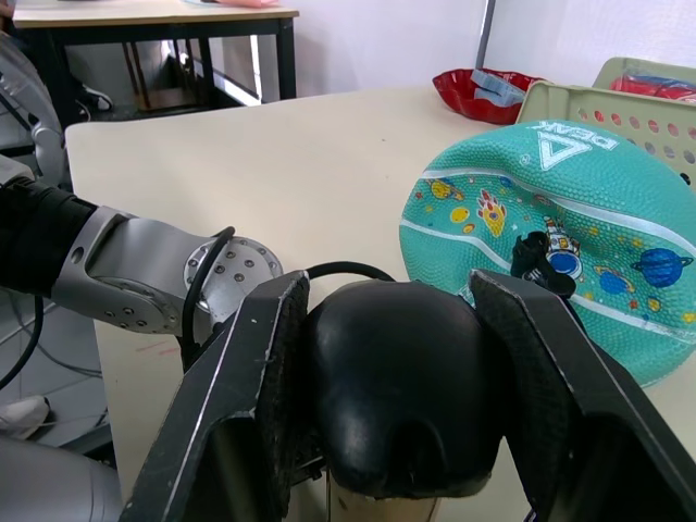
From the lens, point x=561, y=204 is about 9.1 inches away.
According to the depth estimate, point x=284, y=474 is 2.6 inches from the camera.
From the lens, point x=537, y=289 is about 3.0 inches away.
